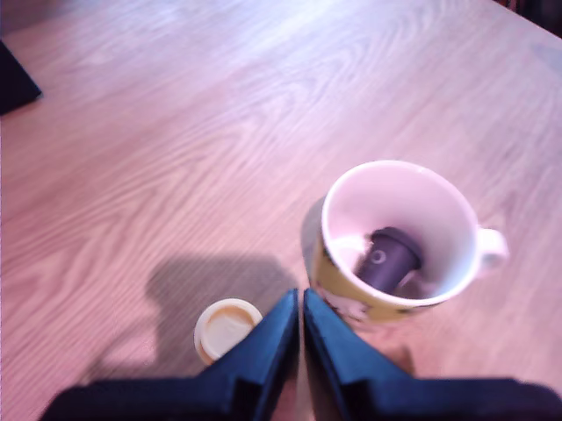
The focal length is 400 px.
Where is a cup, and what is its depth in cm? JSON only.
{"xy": [400, 195], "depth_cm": 24.0}
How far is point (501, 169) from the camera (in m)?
0.33
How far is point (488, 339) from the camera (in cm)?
25.9
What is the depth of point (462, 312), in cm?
26.7
